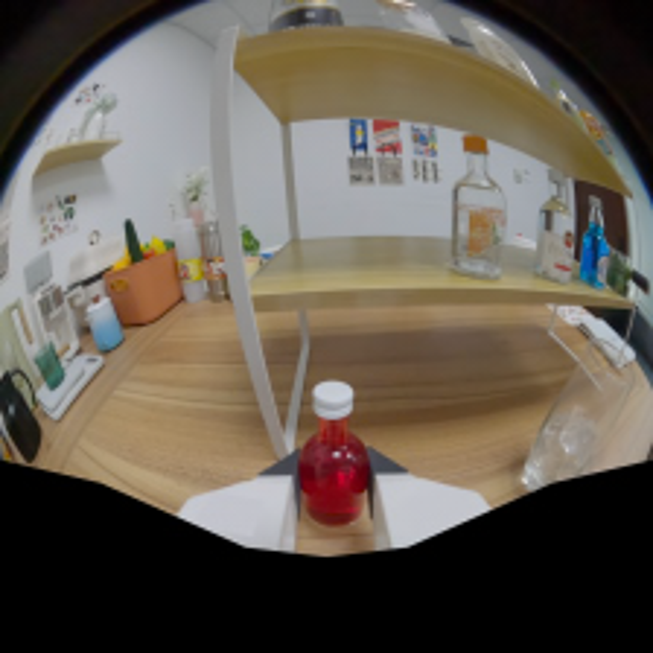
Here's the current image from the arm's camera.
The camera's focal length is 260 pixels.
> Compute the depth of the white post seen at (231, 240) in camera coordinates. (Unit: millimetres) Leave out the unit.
117
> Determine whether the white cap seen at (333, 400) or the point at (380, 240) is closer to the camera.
white cap seen at (333, 400)
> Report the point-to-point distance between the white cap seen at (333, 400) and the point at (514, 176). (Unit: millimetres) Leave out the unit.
2524
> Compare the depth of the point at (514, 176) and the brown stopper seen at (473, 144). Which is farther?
point at (514, 176)
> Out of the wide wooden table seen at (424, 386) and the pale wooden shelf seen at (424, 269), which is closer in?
pale wooden shelf
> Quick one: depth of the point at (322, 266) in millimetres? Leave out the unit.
174
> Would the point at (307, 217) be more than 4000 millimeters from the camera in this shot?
no
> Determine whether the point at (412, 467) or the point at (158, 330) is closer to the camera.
point at (412, 467)
